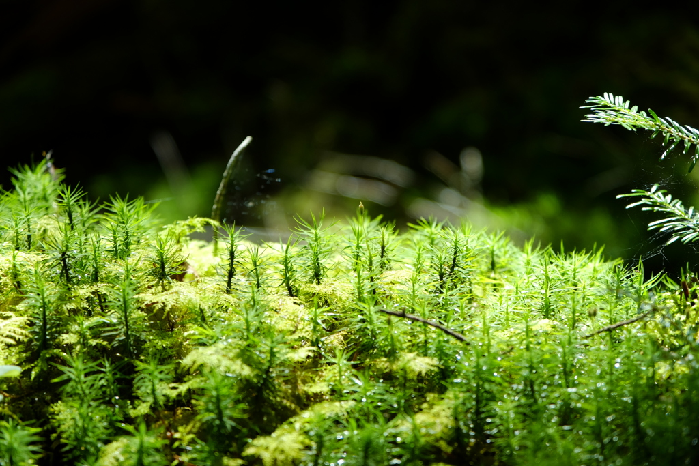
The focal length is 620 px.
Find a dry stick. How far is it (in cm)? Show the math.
Position in the image: (225, 183)
Edge pixels: (214, 248), (248, 136)
Span in pixels = √((248 − 214)² + (248 − 136)²) = 117 px
Physical span ≈ 9.8 cm
Depth = focal length × physical span / span in pixels = 620 × 9.8 / 117 = 51.9 cm
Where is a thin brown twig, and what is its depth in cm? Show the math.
Position in the image: (428, 323)
Edge pixels: (379, 309), (469, 343)
Span in pixels = √((469 − 379)² + (343 − 309)²) = 96 px
Physical span ≈ 5.6 cm
Depth = focal length × physical span / span in pixels = 620 × 5.6 / 96 = 36.2 cm
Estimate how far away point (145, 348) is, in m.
0.380
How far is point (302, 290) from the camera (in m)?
0.413
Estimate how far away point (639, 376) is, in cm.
33.8
